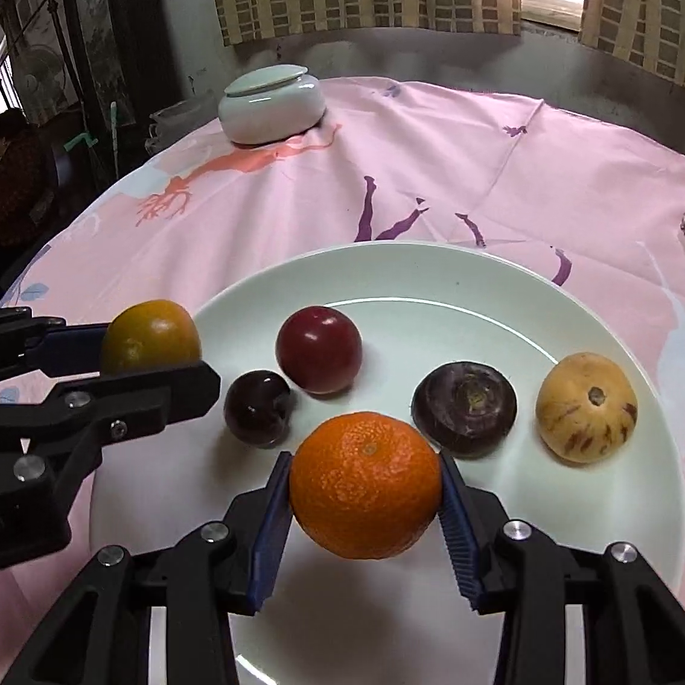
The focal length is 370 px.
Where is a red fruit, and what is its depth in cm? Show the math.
Pixel: (317, 344)
Edge pixels: (318, 306), (318, 394)
Size in the image = 394 - 306 = 88 px
Real size ≈ 3.8 cm
Depth = focal length · real size / size in the image = 370 · 3.8 / 88 = 16.0 cm
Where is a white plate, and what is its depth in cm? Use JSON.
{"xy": [364, 658], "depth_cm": 11.1}
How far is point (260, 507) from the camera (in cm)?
8.8
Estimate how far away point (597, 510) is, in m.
0.13
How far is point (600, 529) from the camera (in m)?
0.12
